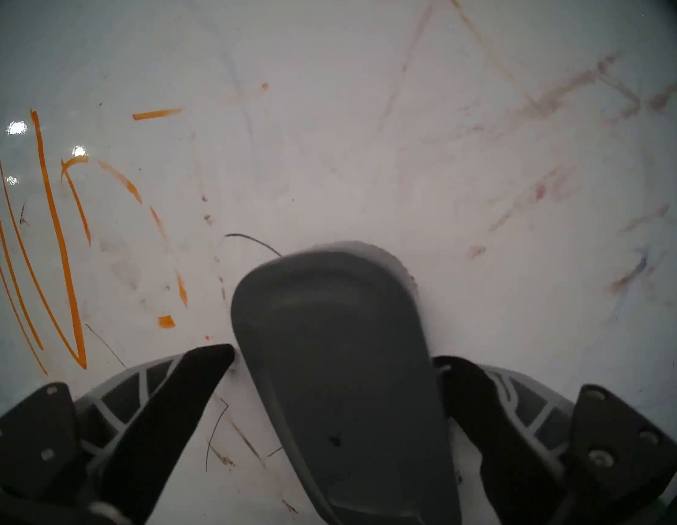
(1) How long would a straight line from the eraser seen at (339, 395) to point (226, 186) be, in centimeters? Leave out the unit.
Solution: 7.8
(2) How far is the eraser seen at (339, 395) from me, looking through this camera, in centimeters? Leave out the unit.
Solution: 7.9
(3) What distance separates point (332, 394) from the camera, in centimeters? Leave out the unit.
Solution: 7.9
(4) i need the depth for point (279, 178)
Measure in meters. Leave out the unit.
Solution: 0.098
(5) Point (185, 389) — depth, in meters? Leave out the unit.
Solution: 0.081
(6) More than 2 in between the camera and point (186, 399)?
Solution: Yes
